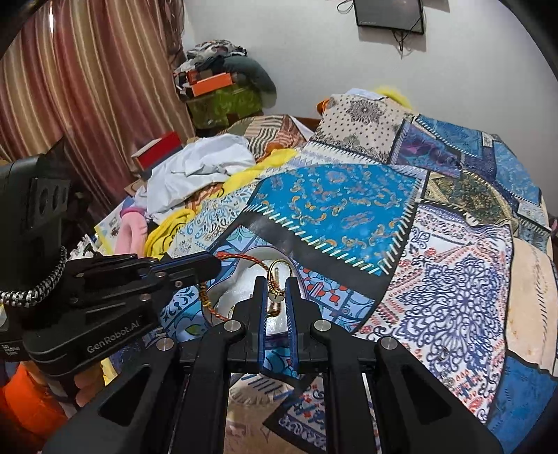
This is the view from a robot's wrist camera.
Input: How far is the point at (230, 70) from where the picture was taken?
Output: About 46.8 inches from the camera.
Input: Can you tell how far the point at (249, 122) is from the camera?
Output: It's about 41.5 inches away.
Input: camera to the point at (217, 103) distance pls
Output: 51.0 inches, roughly.
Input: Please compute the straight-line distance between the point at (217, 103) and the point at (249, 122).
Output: I'd say 18.6 inches.
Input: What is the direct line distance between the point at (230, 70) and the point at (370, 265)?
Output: Looks like 61.7 inches.
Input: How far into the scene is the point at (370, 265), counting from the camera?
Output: That's 8.9 inches.
